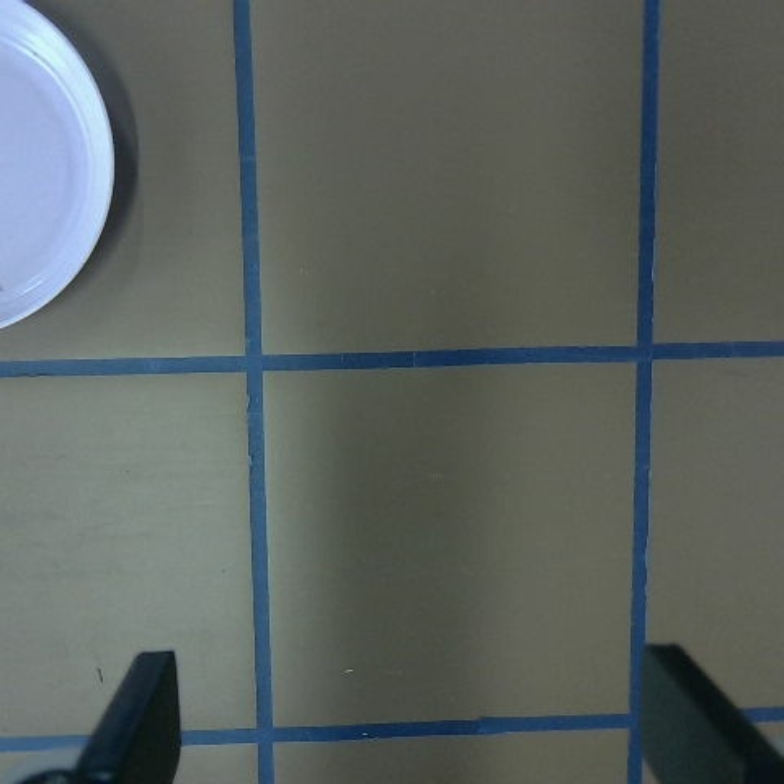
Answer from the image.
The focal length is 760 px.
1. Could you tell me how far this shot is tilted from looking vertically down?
About 8°
